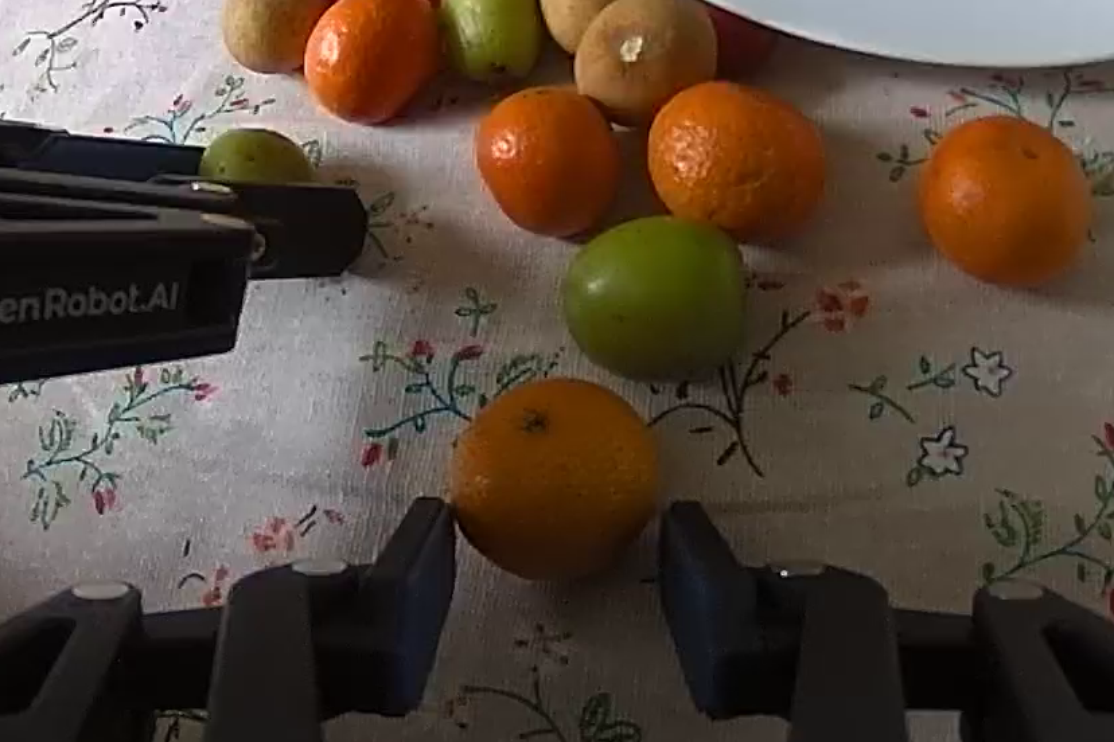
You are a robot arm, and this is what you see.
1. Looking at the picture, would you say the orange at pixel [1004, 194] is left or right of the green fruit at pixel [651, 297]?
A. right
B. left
A
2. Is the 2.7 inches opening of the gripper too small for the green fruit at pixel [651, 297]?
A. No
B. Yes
A
